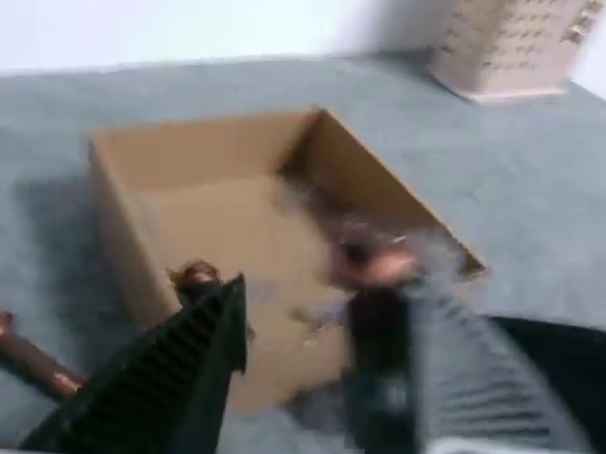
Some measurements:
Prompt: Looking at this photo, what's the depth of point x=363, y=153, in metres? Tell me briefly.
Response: Approximately 0.337 metres.

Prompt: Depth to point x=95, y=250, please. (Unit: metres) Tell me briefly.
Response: Its depth is about 0.306 metres.

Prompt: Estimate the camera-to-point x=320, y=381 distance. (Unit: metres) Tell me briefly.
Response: 0.265 metres, roughly.

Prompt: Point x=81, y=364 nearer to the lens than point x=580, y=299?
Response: yep

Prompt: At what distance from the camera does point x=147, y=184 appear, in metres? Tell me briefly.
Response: It's 0.346 metres away.

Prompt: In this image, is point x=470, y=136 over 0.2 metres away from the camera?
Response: yep

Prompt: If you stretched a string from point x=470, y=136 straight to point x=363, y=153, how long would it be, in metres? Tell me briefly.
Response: roughly 0.214 metres

